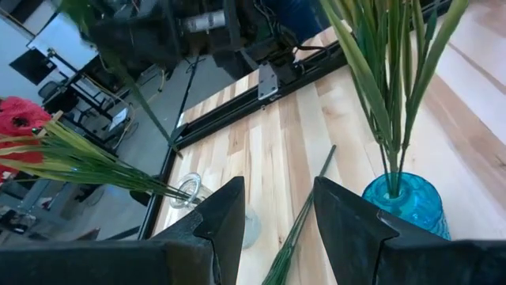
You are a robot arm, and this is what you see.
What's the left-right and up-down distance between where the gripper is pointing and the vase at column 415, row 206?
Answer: right: 11.3cm, then down: 5.6cm
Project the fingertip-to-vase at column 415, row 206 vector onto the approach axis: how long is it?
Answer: 7.2cm
